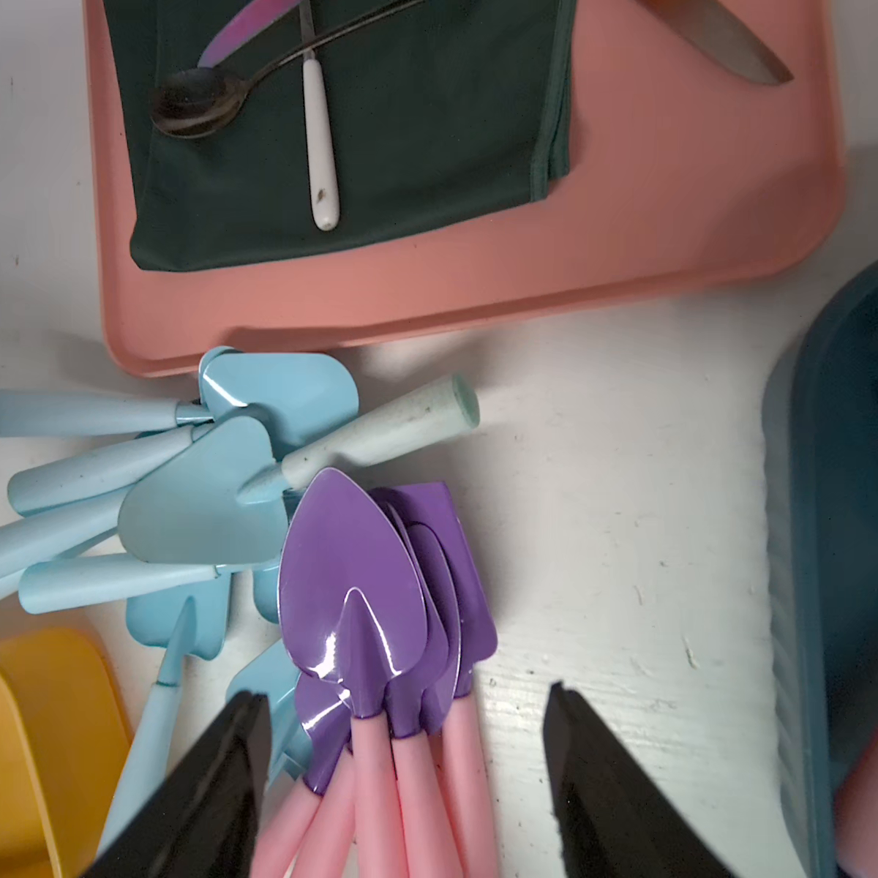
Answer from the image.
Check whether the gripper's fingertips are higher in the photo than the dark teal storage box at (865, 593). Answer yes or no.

No

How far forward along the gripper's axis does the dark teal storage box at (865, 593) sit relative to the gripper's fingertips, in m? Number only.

0.088

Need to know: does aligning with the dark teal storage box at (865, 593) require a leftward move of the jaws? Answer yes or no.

No

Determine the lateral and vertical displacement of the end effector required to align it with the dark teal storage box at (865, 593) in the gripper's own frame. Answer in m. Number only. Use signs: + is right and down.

[0.183, 0.053]

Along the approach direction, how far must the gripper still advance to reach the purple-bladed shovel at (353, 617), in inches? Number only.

4.5

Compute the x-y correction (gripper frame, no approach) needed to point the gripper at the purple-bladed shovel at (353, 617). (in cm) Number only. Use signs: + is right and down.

[-2.5, 9.3]

